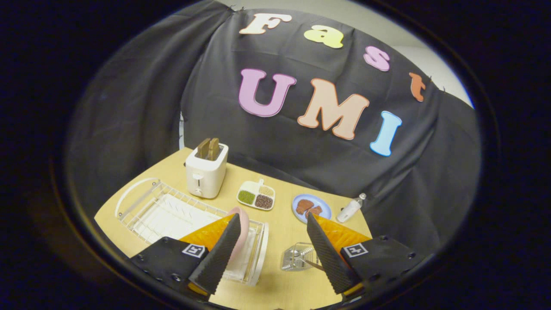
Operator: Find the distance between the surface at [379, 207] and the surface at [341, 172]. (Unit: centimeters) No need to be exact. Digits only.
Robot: 53
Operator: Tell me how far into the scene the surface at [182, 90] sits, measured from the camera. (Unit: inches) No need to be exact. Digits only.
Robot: 26
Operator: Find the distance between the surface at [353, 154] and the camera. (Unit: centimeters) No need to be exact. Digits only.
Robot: 78
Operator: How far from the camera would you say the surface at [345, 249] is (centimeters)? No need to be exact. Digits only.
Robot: 6
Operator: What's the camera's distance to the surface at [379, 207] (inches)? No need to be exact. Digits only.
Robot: 33
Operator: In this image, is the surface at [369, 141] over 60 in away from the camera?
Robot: no
